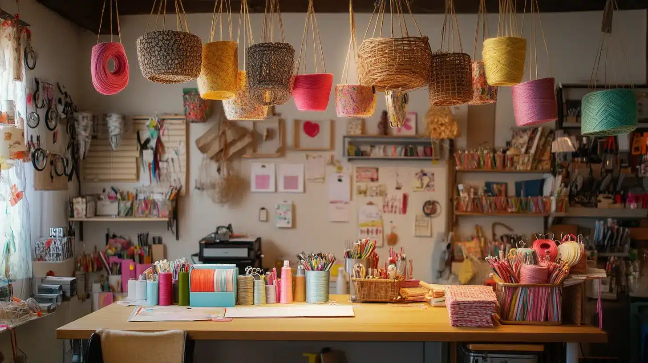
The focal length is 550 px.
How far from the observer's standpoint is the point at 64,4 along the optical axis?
15.7ft

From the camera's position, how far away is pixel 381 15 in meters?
5.25

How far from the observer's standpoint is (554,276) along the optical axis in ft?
9.64

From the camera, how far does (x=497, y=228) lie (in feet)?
17.7

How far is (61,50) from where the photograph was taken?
5.11 m

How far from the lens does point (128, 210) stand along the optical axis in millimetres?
5316

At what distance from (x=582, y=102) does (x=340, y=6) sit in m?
2.89

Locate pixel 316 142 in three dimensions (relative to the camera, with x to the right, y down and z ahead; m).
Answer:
(-0.07, -0.39, 5.46)

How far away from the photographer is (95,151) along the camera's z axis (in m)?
5.46

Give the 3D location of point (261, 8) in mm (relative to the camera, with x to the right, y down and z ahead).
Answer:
(-612, -1681, 5348)

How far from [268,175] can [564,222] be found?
294 cm

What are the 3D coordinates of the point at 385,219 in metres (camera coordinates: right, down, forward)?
(0.60, 0.37, 5.43)

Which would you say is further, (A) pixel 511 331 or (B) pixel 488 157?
(B) pixel 488 157

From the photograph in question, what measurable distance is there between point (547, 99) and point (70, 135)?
428 centimetres

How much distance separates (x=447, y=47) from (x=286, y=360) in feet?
11.6

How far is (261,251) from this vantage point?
215 inches

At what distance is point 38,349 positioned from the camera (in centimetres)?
445

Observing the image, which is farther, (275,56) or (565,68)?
(565,68)

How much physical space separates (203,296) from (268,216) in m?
2.27

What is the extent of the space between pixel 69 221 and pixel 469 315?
3.98m

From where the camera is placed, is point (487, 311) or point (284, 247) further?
point (284, 247)
